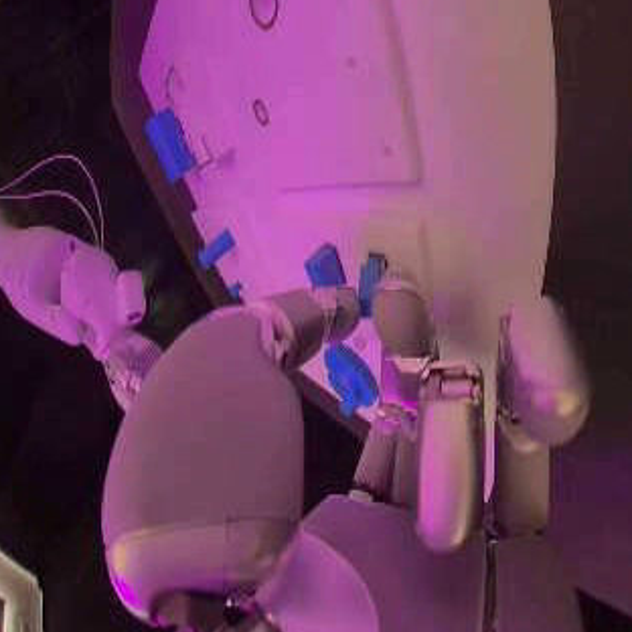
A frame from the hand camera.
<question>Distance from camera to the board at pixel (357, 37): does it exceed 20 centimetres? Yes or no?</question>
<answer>No.</answer>
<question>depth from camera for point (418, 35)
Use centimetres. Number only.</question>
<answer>7.2</answer>
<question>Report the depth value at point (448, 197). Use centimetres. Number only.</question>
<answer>9.8</answer>
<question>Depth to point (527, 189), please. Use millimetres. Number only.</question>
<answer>73</answer>
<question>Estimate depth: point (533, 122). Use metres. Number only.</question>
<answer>0.061</answer>
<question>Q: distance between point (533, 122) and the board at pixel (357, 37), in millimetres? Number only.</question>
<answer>65</answer>
